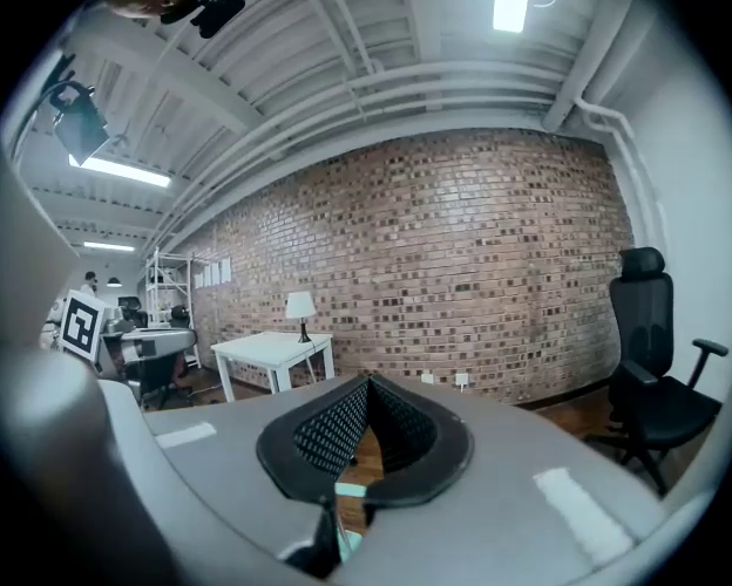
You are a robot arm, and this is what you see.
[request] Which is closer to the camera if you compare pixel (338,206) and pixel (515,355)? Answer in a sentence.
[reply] The nearer to the camera, of pixel (338,206) and pixel (515,355), is pixel (515,355).
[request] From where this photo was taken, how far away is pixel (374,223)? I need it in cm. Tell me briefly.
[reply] Pixel (374,223) is at a depth of 130.2 centimetres.
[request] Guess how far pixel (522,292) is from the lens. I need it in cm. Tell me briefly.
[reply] The camera depth at pixel (522,292) is 99.3 centimetres.
